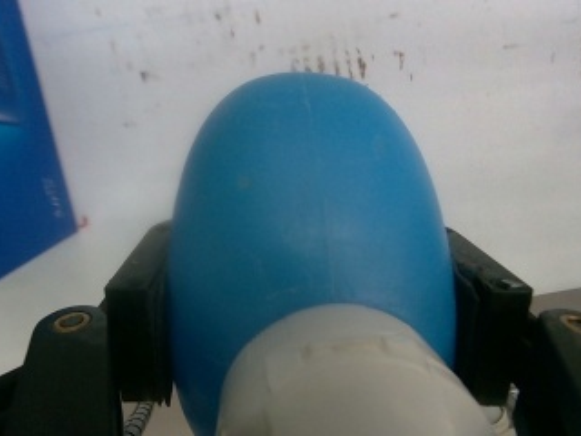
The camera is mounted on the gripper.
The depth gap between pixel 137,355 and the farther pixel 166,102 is twenty-five centimetres.
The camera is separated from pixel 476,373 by eight centimetres.
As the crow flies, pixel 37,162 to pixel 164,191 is ten centimetres.
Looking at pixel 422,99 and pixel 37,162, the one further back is pixel 422,99.
